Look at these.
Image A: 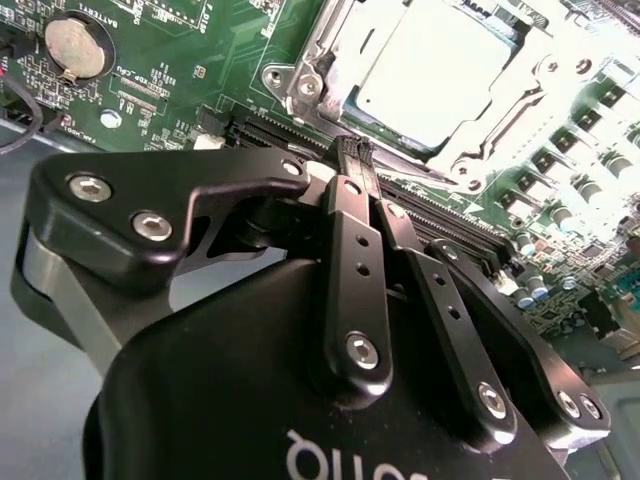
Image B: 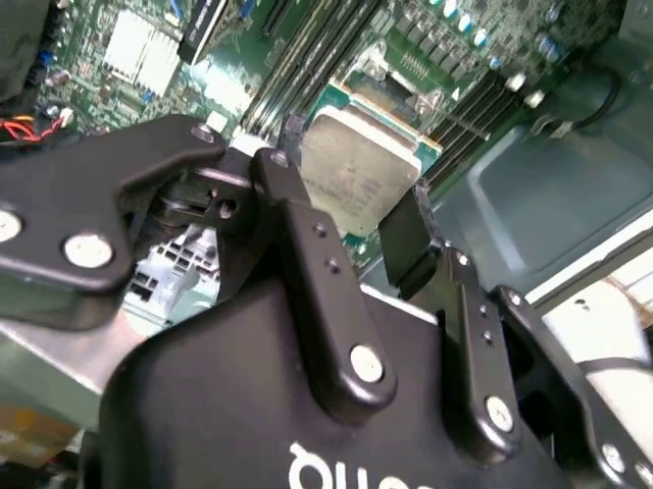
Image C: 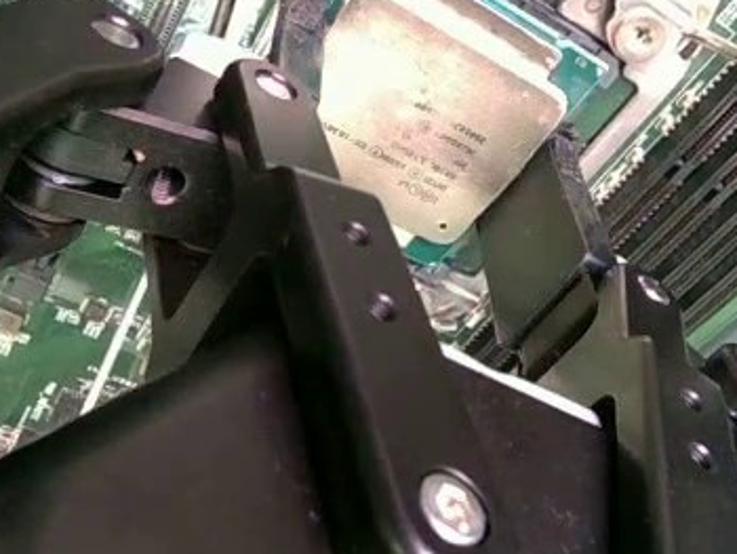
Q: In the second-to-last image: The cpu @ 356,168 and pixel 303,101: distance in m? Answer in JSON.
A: {"value_m": 0.173}
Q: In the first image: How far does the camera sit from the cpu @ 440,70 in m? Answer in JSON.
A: {"value_m": 0.134}
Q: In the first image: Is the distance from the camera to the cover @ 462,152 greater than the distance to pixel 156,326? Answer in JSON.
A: {"value": true}
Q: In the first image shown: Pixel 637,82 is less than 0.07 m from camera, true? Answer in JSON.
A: {"value": false}
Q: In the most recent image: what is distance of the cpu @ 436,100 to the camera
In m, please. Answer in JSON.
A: {"value_m": 0.146}
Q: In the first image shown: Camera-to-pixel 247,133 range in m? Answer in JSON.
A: {"value_m": 0.155}
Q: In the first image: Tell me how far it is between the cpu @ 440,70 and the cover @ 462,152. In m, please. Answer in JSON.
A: {"value_m": 0.034}
